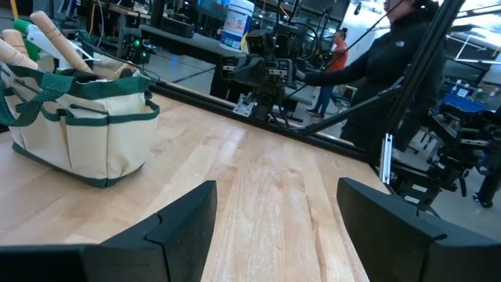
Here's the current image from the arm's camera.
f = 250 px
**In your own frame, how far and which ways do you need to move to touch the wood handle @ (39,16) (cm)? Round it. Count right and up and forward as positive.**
-26, +9, +22

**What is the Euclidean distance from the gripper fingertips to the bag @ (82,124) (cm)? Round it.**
26

